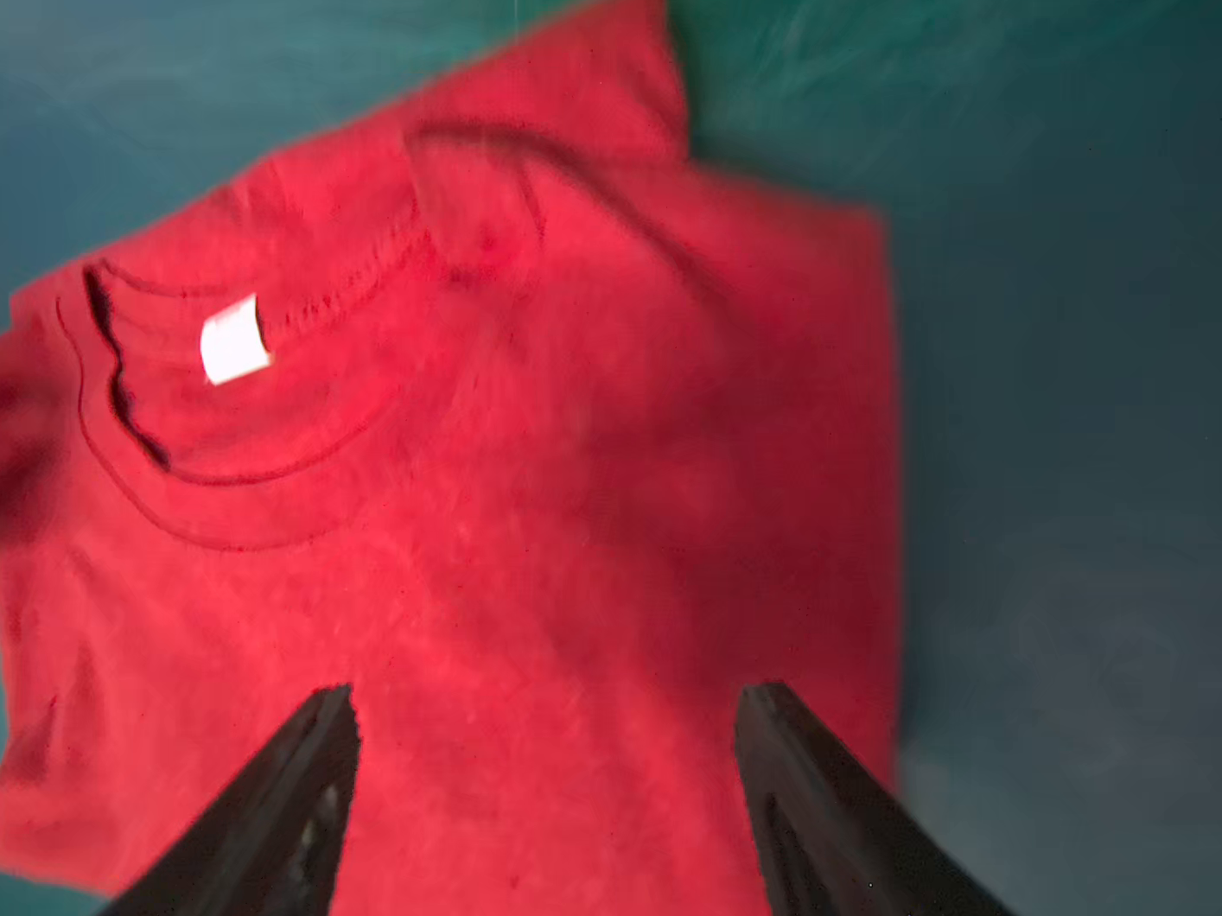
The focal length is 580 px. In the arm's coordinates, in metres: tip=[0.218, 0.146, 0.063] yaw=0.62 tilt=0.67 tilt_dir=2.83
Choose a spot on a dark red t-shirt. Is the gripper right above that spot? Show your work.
Dark red t-shirt: at (537, 506)
Where the gripper would land: (622, 646)
Offset right in the picture ≈ -0.022 m
Offset up in the picture ≈ 0.030 m
Picture right, in the arm's axes = (cos(yaw), sin(yaw)) = (cos(0.62), sin(0.62)) = (0.814, 0.581)
Picture up, in the arm's axes = (-sin(yaw), cos(yaw)) = (-0.581, 0.814)
Move = offset right × picture right + offset up × picture up = -0.022 × (0.814, 0.581) + 0.030 × (-0.581, 0.814) = (-0.035, 0.012) m
New position = tip + move = (0.218, 0.146) + (-0.035, 0.012) = (0.183, 0.158) m
Length of the move = √((-0.035)² + 0.012²) = 0.037 m
Lined up (within 0.02 m)? 0.037 ≥ 0.02, so no
